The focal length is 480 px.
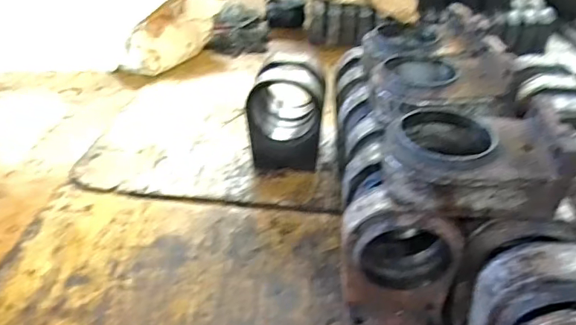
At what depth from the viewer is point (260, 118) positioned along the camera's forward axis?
148.9 centimetres

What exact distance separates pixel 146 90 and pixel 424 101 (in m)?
1.284

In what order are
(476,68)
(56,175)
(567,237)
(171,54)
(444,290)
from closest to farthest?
(567,237) → (444,290) → (476,68) → (56,175) → (171,54)

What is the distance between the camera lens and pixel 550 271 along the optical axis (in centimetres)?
80.6

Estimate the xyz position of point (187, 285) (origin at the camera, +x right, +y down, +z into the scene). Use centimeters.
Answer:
(-24.4, 29.8, 118.1)

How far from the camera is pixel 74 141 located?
1690 mm

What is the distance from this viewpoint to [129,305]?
1.130 metres

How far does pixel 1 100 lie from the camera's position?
6.350 ft

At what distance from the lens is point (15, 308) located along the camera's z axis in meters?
1.123

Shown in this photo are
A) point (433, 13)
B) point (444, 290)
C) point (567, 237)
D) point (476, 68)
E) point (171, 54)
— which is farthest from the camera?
point (433, 13)

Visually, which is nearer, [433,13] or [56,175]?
[56,175]

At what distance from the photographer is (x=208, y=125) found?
1.799m

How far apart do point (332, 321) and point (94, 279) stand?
58.6 cm

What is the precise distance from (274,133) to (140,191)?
44.8 cm

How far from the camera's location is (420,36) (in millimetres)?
1416

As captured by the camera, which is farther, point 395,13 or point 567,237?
point 395,13

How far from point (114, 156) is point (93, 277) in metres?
0.533

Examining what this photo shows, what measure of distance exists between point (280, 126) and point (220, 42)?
3.469 feet

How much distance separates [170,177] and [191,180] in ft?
0.240

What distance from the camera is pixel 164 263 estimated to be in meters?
1.244

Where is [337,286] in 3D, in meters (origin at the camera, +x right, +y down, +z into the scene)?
(0.117, 0.293, 1.144)

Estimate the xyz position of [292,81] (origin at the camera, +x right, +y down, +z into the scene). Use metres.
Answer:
(0.014, -0.238, 1.428)

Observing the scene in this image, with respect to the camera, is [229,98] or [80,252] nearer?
[80,252]
